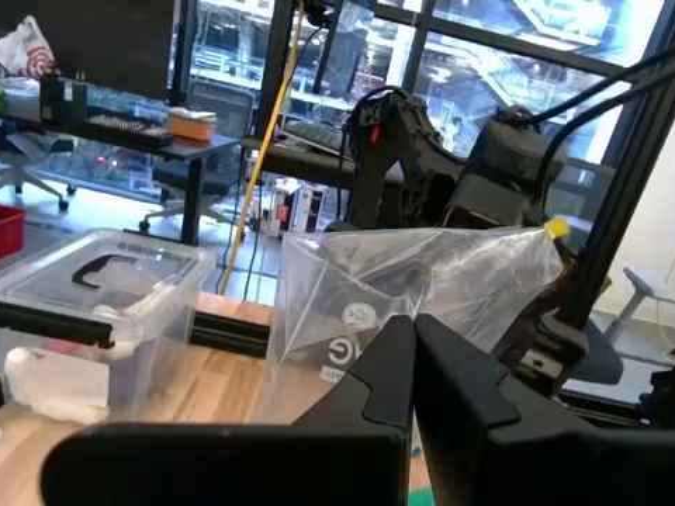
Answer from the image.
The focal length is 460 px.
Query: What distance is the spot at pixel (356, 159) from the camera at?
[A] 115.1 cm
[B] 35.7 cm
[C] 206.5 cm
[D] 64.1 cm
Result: [D]
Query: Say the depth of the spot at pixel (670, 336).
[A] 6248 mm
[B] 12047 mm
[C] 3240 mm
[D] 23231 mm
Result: [C]
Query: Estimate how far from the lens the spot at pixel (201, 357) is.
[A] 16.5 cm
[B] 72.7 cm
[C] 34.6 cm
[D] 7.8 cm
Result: [B]
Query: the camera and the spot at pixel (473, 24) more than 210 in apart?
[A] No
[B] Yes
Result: [A]
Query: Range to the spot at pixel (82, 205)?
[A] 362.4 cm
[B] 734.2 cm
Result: [A]
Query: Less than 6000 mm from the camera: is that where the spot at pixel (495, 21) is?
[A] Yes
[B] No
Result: [A]
